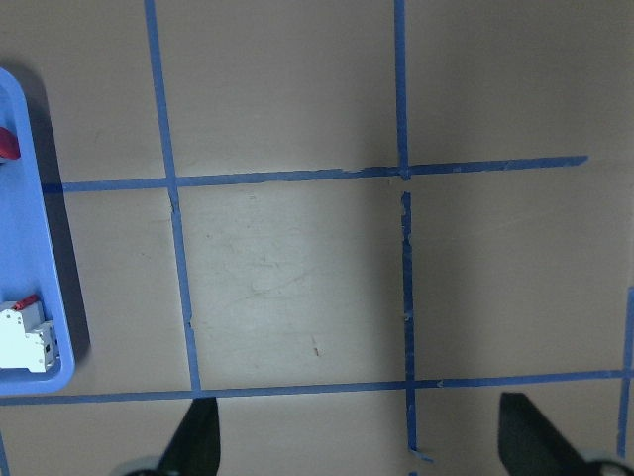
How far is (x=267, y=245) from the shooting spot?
0.48 meters

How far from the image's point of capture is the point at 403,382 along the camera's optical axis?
1.691 ft

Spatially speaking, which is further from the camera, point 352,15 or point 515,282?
point 515,282

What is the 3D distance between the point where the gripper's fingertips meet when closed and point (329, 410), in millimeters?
387

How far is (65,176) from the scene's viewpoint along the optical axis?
1.532 ft

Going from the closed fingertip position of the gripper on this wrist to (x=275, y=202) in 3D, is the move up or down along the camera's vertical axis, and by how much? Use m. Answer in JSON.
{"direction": "up", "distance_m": 0.096}

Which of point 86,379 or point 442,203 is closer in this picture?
point 442,203

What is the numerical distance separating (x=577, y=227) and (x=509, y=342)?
14.1 cm

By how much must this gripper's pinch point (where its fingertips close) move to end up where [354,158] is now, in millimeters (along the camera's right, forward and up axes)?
(22, 303, 140)

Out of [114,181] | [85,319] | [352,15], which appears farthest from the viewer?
[85,319]

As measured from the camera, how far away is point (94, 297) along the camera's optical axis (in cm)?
49.4

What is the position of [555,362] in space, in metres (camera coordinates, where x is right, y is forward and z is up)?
(0.262, 0.510, -0.136)

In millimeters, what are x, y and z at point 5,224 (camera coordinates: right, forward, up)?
(-321, 468, 16)

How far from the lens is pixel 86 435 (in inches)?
20.86

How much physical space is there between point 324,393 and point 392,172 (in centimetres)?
25.7

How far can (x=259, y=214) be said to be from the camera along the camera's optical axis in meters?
0.47

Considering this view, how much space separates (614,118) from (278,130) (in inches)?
13.13

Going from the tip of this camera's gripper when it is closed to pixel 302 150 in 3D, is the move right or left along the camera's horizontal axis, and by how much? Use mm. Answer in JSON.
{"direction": "left", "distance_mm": 29}

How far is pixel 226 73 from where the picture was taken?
0.45 m

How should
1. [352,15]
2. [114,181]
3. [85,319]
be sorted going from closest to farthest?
1. [352,15]
2. [114,181]
3. [85,319]

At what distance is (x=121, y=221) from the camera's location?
47.7 cm

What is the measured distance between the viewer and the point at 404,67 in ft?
1.46

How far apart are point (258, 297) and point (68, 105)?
0.27 m

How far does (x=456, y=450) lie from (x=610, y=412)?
7.14 inches

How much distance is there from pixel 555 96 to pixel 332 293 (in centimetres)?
29.7

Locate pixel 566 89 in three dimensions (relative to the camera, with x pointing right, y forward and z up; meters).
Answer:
(0.241, 0.449, 0.147)

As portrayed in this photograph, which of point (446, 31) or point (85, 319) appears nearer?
point (446, 31)
